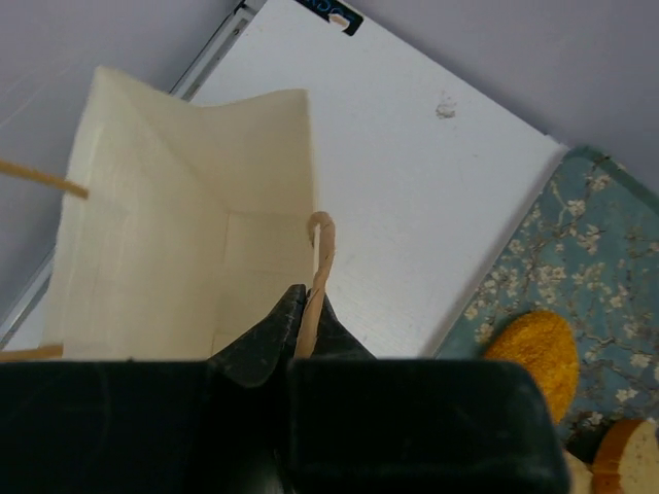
Prompt: Is the separation between the pale tan slice @ (612, 475) and the tool tip below 300 mm? Return a boolean.
Response: true

Prompt: For the next grasp on the orange oval loaf @ (539, 342), shift left or shift right? Use a full sentence.
Response: To line up with the orange oval loaf @ (539, 342), the gripper must shift right.

Prompt: What forward distance along the approach axis separates the fingertips from the orange oval loaf @ (539, 342)? Use a full sentence.
Response: Measured along the approach axis, the fingertips are short of the orange oval loaf @ (539, 342) by 120 mm.

